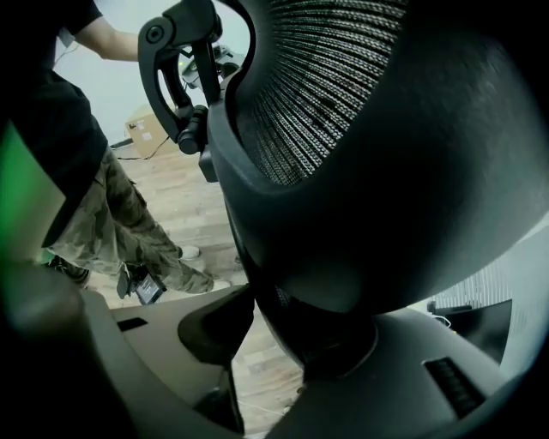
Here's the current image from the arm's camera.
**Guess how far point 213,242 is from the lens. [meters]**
1.01 m.

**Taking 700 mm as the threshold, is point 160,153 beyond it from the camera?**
Yes.

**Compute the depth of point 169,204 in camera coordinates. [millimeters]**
1036 mm.

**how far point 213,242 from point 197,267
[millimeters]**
236 mm.

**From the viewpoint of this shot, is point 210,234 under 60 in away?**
Yes.

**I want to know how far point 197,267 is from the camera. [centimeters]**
90 cm.

